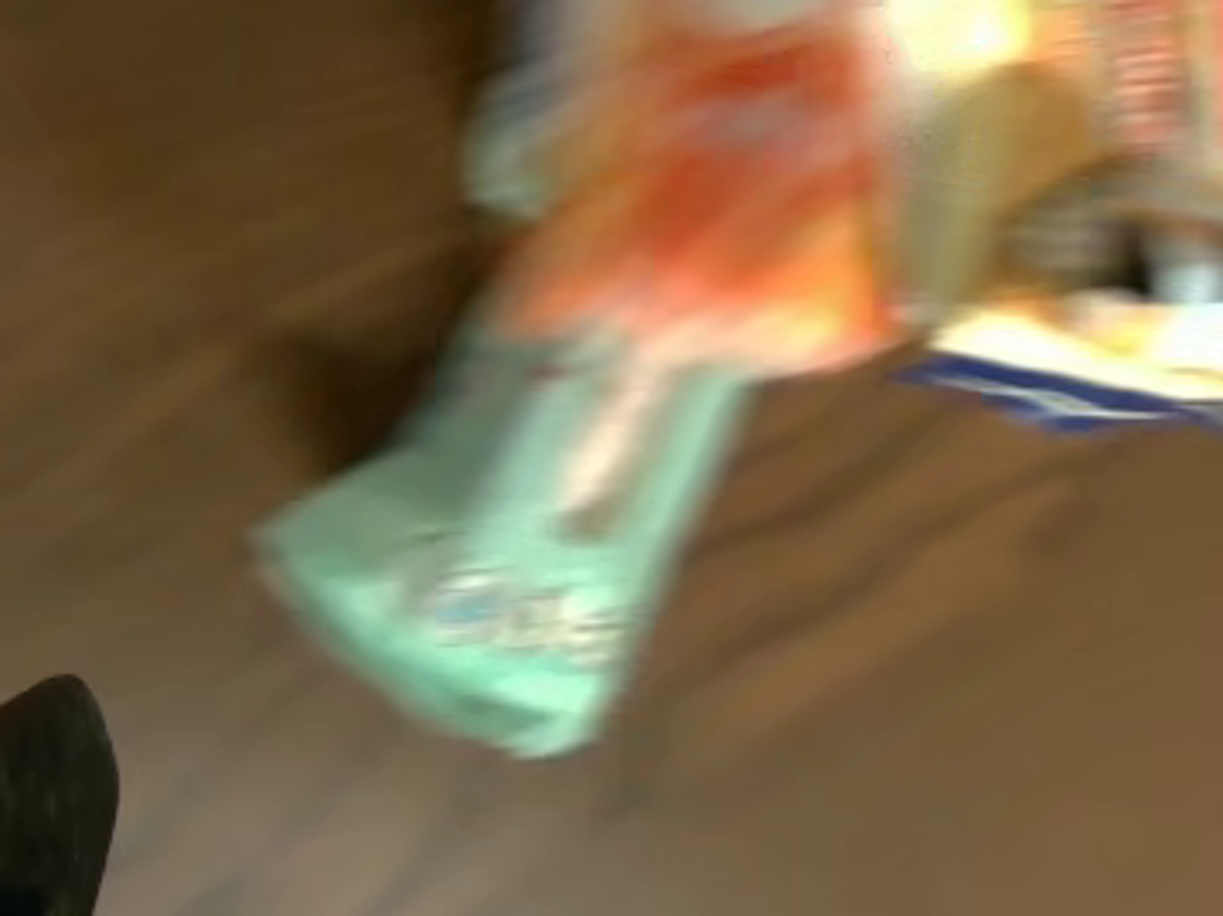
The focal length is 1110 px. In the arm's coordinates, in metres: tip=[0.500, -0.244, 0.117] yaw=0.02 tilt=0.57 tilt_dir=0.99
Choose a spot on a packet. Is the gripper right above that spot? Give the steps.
Packet: at (679, 114)
Spot straight below the gripper: (426, 547)
Error right in the image ≈ 0.021 m
Error up in the image ≈ 0.068 m
Image right, in the arm's axes = (cos(yaw), sin(yaw)) = (cos(0.02), sin(0.02)) = (1.000, 0.020)
Image up, in the arm's axes = (-sin(yaw), cos(yaw)) = (-0.020, 1.000)
Move = error right × image right + error up × image up = 0.021 × (1.000, 0.020) + 0.068 × (-0.020, 1.000) = (0.020, 0.068) m
Goal = tip + move = (0.500, -0.244) + (0.020, 0.068) = (0.520, -0.176) m
Distance to move = √(0.020² + 0.068²) = 0.071 m
Lined up (within 0.02 m)? 0.071 ≥ 0.02, so no
